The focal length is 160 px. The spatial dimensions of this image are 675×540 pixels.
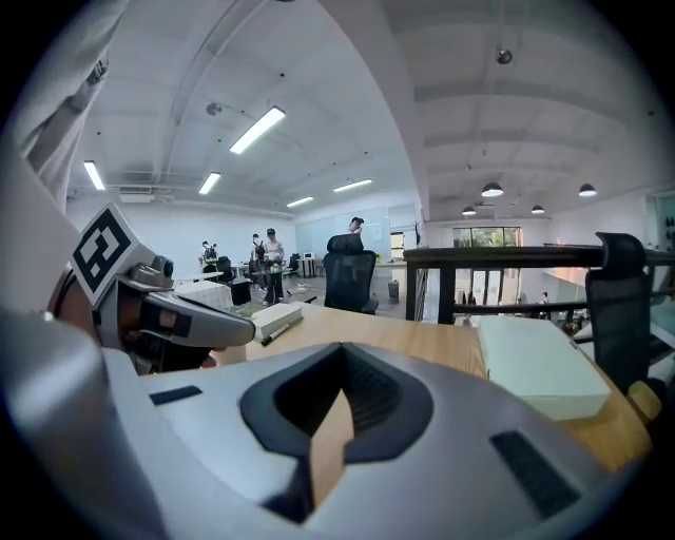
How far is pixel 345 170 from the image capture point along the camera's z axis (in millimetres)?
4595

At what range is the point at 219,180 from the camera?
12.347 feet

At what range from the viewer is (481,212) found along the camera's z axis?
4796 mm

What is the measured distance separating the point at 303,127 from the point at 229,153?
1924mm

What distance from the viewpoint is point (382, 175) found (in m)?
4.686

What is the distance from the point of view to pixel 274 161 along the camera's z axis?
12.069 feet

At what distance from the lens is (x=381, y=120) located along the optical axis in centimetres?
251.5

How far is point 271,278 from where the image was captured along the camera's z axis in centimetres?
316.6

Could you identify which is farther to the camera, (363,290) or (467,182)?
(467,182)

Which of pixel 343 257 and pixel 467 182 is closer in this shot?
pixel 343 257

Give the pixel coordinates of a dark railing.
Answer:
(506, 255)

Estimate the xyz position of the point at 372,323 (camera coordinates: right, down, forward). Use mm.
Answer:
(108, 216, 572)

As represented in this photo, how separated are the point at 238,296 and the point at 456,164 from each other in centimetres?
635.6

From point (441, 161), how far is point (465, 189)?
6.527 ft

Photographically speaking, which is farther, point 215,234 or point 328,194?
point 328,194

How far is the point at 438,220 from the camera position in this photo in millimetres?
6149

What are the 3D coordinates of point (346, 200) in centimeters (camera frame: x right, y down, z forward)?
(8.0, -229.9, 535.3)

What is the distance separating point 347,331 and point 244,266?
5240 millimetres
